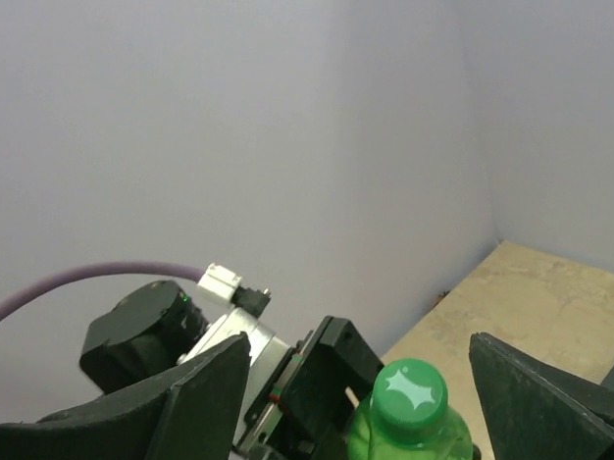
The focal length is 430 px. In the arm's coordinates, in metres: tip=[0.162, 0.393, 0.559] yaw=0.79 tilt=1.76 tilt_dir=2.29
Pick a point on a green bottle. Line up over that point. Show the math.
Green bottle: pixel (409, 431)
Where the gripper would land: (390, 410)
Error right in the image ≈ 0.005 m
Error up in the image ≈ -0.005 m
Image right, in the arm's axes = (cos(yaw), sin(yaw)) = (cos(0.79), sin(0.79)) = (0.704, 0.710)
Image up, in the arm's axes = (-sin(yaw), cos(yaw)) = (-0.710, 0.704)
Move = error right * image right + error up * image up = 0.005 * (0.704, 0.710) + (-0.005) * (-0.710, 0.704) = (0.007, 0.000) m
New position = tip + move = (0.162, 0.393) + (0.007, 0.000) = (0.169, 0.393) m
Distance to move = sqrt(0.007^2 + 0.000^2) = 0.007 m
Lined up before moving (within 0.02 m)? 0.007 < 0.02, so yes
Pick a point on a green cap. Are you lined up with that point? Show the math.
Green cap: pixel (409, 397)
Where the gripper would land: (390, 410)
Error right in the image ≈ 0.008 m
Error up in the image ≈ 0.003 m
Image right, in the arm's axes = (cos(yaw), sin(yaw)) = (cos(0.79), sin(0.79)) = (0.704, 0.710)
Image up, in the arm's axes = (-sin(yaw), cos(yaw)) = (-0.710, 0.704)
Move = error right * image right + error up * image up = 0.008 * (0.704, 0.710) + 0.003 * (-0.710, 0.704) = (0.004, 0.008) m
New position = tip + move = (0.162, 0.393) + (0.004, 0.008) = (0.166, 0.401) m
Distance to move = sqrt(0.004^2 + 0.008^2) = 0.009 m
Lined up (within 0.02 m)? 0.009 < 0.02, so yes
